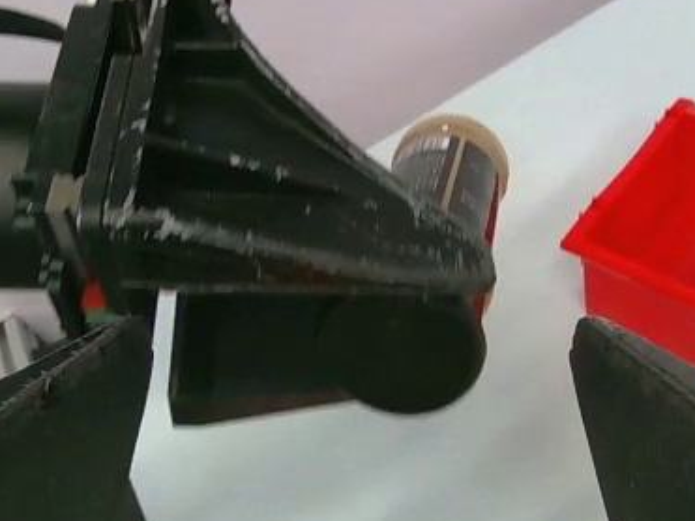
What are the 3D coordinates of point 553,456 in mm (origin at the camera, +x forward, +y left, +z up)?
(415, -118, -112)

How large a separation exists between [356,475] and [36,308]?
0.325 m

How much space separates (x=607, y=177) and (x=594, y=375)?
43.1cm

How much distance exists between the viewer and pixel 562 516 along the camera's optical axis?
394 mm

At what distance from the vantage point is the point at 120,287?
0.158 m

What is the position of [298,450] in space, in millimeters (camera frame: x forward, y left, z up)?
(463, 30, -120)

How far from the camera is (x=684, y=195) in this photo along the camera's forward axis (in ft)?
1.617

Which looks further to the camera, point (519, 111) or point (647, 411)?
point (519, 111)

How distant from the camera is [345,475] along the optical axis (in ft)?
1.456

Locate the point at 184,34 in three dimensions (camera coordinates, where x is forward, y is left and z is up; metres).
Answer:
(0.188, 0.042, 0.058)

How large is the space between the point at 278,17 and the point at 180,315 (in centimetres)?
41.0

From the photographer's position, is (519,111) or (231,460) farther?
(519,111)

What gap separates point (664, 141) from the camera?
17.51 inches

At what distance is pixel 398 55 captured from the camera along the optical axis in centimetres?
63.7

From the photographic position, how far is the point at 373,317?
169mm

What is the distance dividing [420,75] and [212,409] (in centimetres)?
51.4

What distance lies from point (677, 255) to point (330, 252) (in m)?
0.388

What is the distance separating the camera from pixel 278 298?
207 millimetres

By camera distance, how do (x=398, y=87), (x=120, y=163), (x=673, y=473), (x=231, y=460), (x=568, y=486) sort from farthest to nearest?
(x=398, y=87) → (x=231, y=460) → (x=568, y=486) → (x=120, y=163) → (x=673, y=473)

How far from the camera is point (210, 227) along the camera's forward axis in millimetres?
150

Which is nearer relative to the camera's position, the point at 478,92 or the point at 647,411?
the point at 647,411

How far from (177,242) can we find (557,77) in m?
0.535

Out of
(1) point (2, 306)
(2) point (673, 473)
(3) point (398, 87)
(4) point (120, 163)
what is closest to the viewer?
(2) point (673, 473)
